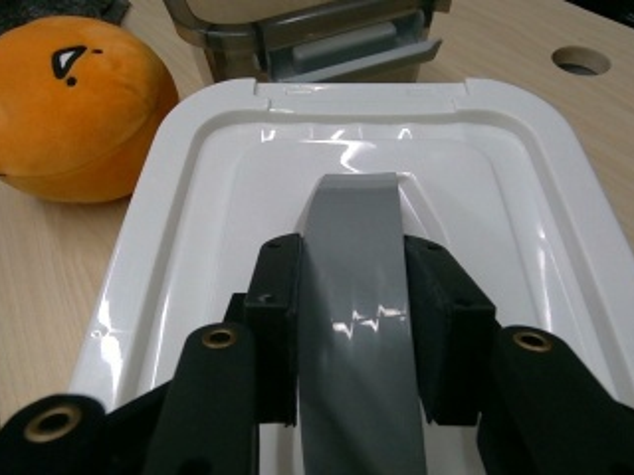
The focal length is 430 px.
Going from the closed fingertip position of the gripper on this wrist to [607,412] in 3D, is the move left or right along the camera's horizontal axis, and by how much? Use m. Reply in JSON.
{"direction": "right", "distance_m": 0.030}

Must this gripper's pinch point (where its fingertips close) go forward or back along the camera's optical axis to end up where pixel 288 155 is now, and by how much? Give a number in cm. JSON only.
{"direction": "forward", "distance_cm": 6.1}

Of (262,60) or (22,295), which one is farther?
(22,295)

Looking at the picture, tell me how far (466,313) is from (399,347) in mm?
16

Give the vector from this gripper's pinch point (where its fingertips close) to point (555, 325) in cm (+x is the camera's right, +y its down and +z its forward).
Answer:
(6.5, 2.0, 1.6)

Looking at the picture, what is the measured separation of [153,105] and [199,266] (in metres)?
0.166

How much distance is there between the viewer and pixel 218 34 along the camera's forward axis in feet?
0.663

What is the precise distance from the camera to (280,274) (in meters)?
0.081

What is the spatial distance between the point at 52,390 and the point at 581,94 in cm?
44.8

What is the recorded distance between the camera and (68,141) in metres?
0.245

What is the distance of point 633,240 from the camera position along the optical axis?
278mm

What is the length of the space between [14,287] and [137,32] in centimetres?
32.5

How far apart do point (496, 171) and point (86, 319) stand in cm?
24.3

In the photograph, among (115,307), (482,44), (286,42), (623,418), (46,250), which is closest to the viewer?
(623,418)

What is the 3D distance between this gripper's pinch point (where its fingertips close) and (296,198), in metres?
0.054

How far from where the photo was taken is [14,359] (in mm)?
246

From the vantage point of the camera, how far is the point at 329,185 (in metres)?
0.124

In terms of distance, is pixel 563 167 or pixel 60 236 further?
pixel 60 236

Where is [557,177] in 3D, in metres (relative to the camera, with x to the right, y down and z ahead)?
(0.090, -0.023, 0.163)

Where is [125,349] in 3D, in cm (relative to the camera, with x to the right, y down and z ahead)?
(-4.6, 2.7, 10.3)

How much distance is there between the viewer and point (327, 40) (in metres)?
0.225

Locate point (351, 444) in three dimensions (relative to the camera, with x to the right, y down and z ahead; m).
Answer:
(0.006, 0.036, 0.075)

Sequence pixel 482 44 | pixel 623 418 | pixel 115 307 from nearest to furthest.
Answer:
pixel 623 418 → pixel 115 307 → pixel 482 44

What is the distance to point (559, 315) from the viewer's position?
0.427 feet

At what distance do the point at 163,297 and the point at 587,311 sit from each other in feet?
0.410

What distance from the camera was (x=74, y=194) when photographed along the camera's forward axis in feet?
0.907
